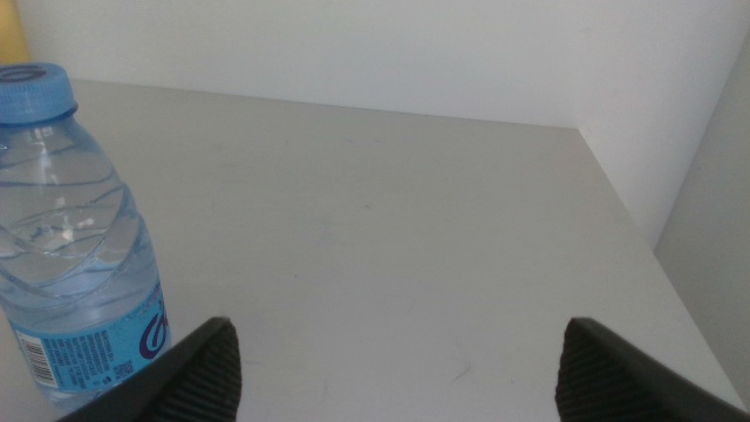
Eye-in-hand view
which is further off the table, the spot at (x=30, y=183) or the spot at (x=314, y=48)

the spot at (x=30, y=183)

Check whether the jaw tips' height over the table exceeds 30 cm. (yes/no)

no

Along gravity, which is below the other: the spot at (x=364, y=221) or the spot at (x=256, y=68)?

the spot at (x=364, y=221)

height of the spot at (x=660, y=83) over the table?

6.5 cm

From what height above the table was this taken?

22.9 cm

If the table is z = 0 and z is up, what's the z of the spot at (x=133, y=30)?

6.8 cm

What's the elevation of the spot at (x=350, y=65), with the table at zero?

5.3 cm

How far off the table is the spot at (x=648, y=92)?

5.4 cm

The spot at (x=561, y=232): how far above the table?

0.0 cm

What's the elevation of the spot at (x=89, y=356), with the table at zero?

4.7 cm

